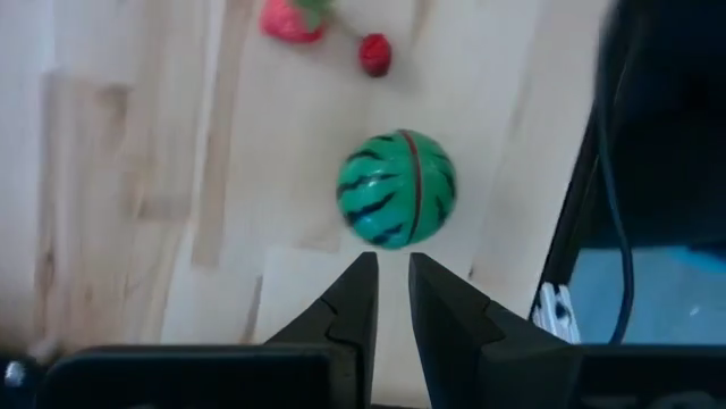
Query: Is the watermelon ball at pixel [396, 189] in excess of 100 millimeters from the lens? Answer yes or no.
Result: Yes.
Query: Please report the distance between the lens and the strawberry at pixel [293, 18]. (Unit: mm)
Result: Approximately 172 millimeters.
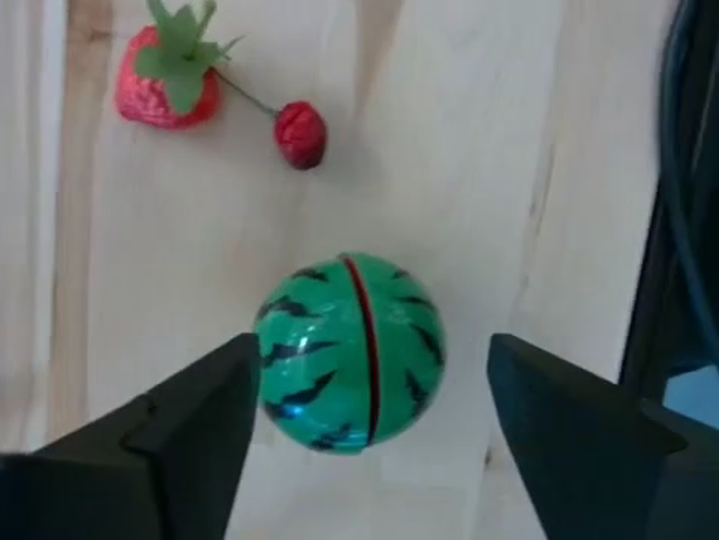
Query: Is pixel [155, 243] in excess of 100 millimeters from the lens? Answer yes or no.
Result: Yes.
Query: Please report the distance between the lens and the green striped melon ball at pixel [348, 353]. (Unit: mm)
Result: Approximately 128 millimeters.
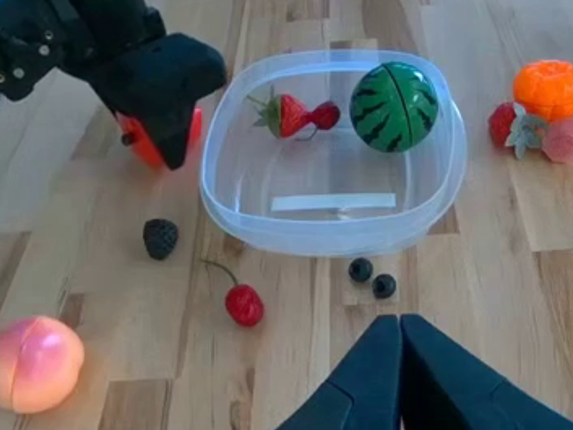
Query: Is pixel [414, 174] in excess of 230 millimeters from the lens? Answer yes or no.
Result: Yes.
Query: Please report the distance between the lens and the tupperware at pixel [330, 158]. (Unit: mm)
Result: Approximately 412 millimeters.
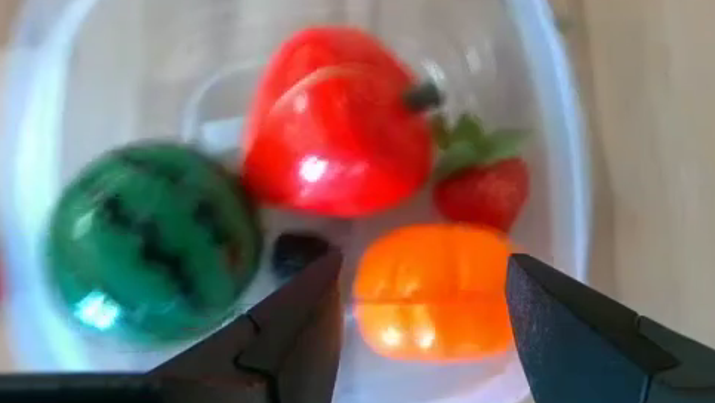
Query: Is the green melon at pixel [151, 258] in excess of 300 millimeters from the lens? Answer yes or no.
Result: No.
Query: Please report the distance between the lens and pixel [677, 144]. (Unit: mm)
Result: Approximately 171 millimeters.
